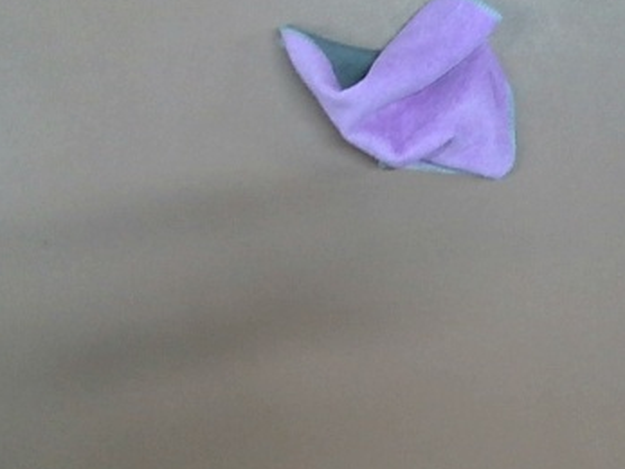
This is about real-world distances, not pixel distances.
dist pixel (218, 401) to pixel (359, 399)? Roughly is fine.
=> Around 12 cm
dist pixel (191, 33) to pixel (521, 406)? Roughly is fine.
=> Around 42 cm
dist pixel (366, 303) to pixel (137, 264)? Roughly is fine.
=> Around 20 cm
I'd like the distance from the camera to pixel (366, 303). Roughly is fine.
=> Around 59 cm
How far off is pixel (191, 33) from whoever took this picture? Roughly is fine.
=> Around 55 cm
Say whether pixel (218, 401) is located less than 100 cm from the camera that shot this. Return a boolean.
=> True
